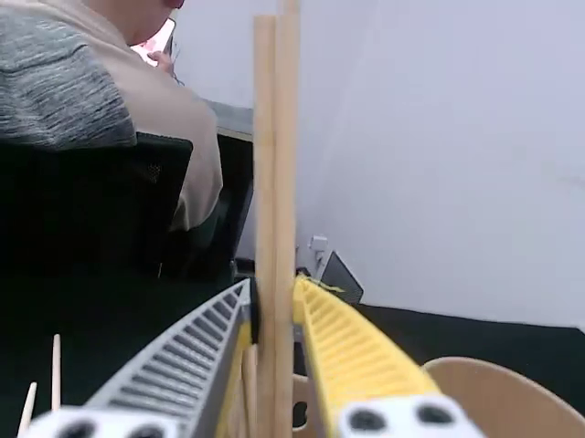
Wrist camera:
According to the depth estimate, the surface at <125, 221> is 49.1 centimeters from the camera.
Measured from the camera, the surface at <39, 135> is 34.1 centimeters away.
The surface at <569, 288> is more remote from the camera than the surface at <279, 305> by 59.6 centimeters.
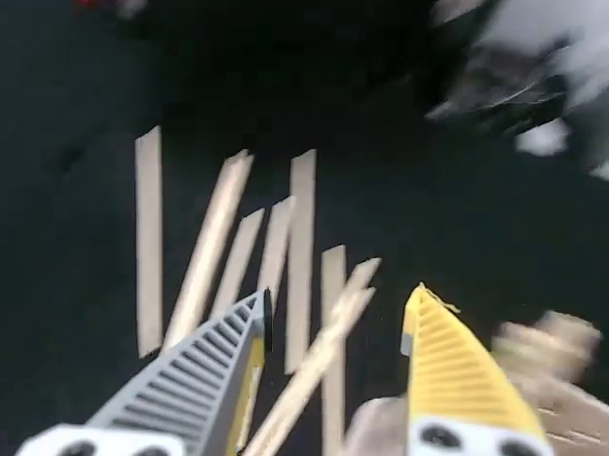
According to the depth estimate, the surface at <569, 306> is 38.3 centimeters from the camera.
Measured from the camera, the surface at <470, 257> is 38.6 centimeters away.
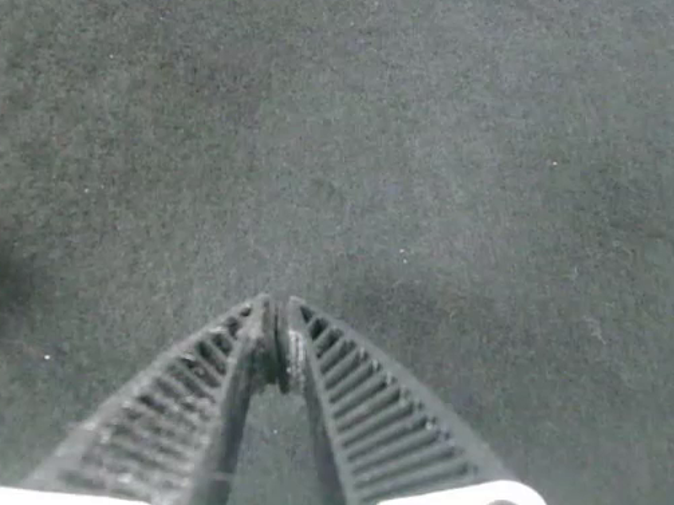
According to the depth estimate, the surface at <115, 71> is 17.8 centimeters from the camera.
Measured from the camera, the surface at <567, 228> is 18.3 centimeters away.
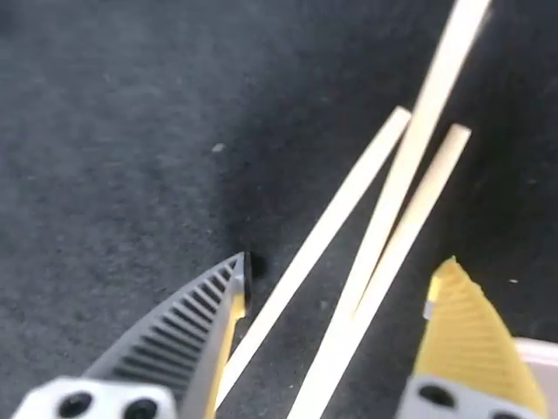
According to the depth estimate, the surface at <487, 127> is 9.4 centimeters from the camera.
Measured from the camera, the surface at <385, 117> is 9.2 centimeters away.
